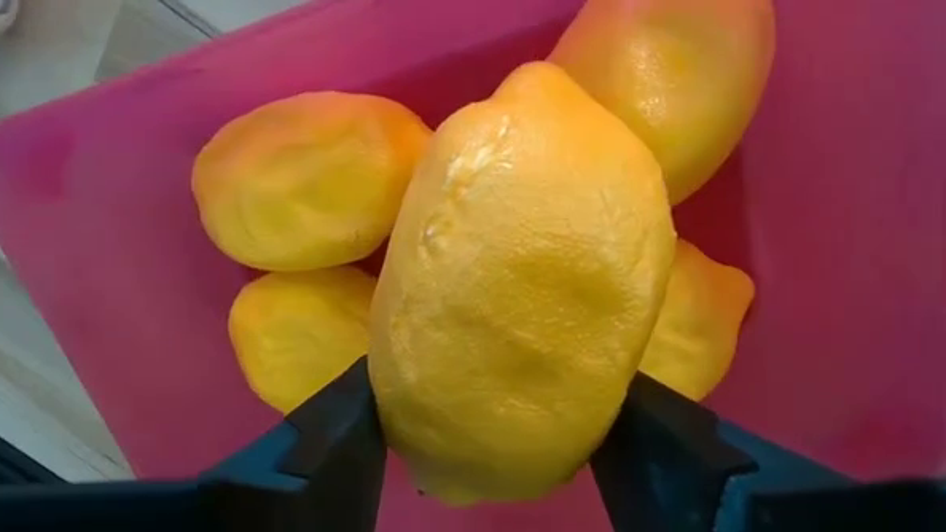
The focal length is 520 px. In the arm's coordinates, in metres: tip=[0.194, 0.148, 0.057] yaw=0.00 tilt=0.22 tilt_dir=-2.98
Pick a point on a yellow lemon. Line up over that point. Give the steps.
Yellow lemon: pixel (519, 297)
Spot straight below the gripper: (496, 374)
Offset right in the image ≈ 0.006 m
Offset up in the image ≈ 0.031 m
Image right, in the arm's axes = (cos(yaw), sin(yaw)) = (cos(0.00), sin(0.00)) = (1.000, 0.000)
Image up, in the arm's axes = (-sin(yaw), cos(yaw)) = (0.000, 1.000)
Move = offset right · image right + offset up · image up = 0.006 · (1.000, 0.000) + 0.031 · (0.000, 1.000) = (0.006, 0.031) m
Target = tip + move = (0.194, 0.148) + (0.006, 0.031) = (0.200, 0.179) m
Length of the move = √(0.006² + 0.031²) = 0.032 m
Already lined up (within 0.02 m)? 0.032 ≥ 0.02, so no
